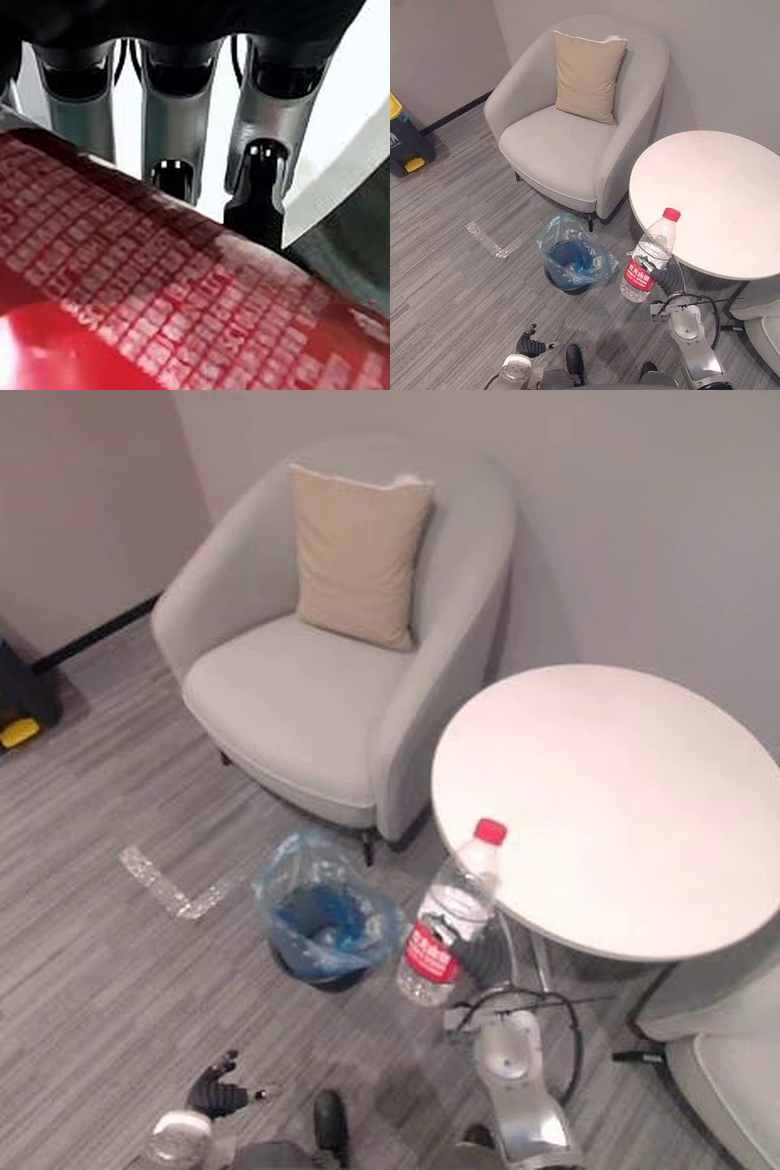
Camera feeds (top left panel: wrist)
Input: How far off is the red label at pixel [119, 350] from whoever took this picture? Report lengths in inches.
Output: 2.6 inches
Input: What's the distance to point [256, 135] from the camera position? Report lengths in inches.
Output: 5.1 inches
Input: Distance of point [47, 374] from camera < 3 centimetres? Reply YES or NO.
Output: NO
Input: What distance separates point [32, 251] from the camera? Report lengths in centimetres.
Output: 7.4 centimetres
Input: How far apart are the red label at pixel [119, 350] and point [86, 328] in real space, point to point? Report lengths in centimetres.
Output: 0.6 centimetres
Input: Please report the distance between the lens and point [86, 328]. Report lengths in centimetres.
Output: 6.8 centimetres
